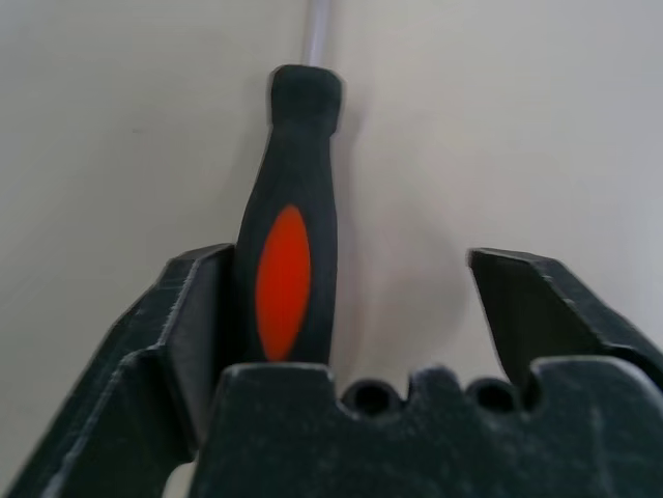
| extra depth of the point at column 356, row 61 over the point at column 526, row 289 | 52 mm |
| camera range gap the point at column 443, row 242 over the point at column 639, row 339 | 53 mm |
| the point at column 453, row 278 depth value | 110 mm |
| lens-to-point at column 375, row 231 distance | 113 mm |
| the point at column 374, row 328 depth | 105 mm |
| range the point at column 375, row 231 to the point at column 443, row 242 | 19 mm |
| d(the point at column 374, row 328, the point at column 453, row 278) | 26 mm |
